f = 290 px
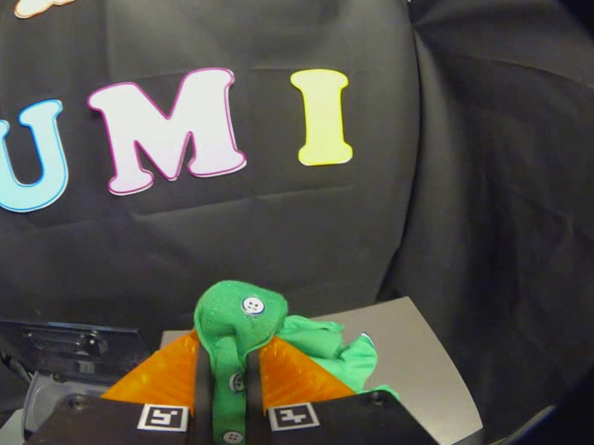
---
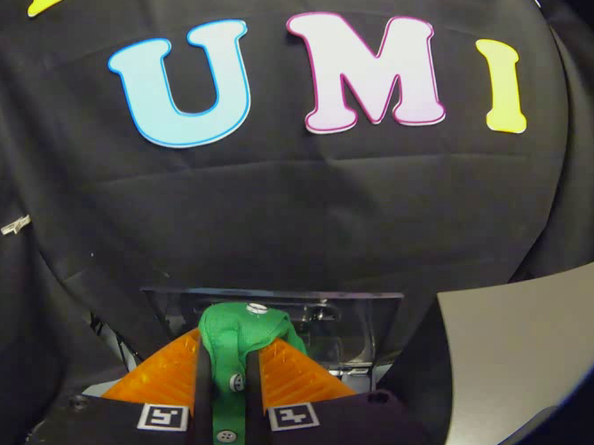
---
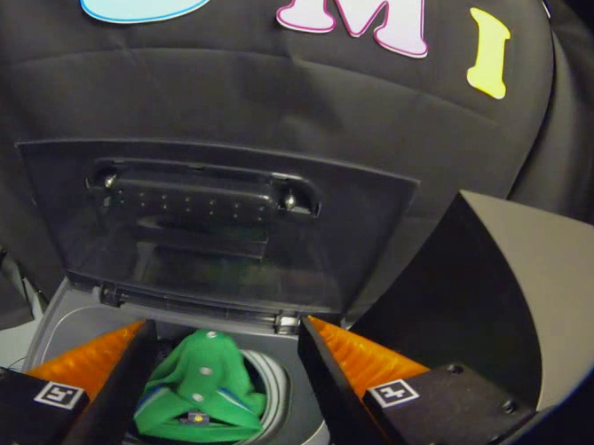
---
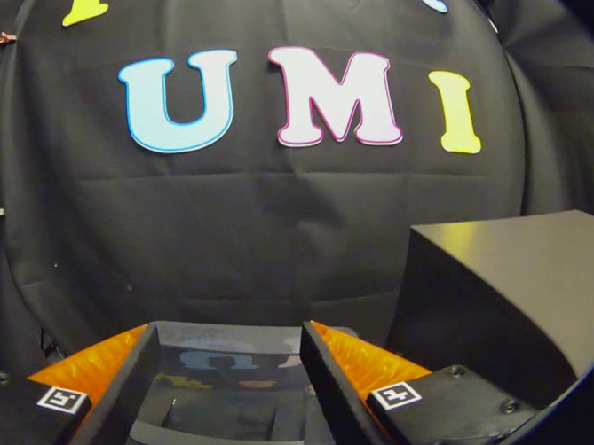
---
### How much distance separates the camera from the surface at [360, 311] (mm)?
838 millimetres

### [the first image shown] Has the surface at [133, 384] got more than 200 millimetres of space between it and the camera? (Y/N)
N

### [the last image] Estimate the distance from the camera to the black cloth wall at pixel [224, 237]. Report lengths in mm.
732 millimetres

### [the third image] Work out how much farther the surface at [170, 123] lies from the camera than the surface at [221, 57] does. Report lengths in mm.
67 millimetres

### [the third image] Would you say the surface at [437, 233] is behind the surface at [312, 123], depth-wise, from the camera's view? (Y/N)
N

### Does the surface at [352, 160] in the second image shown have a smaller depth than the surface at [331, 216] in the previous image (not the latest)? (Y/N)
N

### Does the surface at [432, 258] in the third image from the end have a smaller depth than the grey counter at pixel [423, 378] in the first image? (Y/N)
N

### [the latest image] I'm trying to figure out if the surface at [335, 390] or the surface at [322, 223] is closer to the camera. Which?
the surface at [335, 390]

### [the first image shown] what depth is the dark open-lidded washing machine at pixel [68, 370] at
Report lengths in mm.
381 millimetres

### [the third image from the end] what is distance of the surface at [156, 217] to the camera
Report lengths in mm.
702 millimetres

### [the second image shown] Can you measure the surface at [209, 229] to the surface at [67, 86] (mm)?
586 millimetres

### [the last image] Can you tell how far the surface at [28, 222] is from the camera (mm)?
622 millimetres

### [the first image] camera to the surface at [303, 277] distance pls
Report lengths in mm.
948 millimetres

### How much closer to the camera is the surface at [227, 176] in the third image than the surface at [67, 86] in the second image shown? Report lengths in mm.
259 millimetres

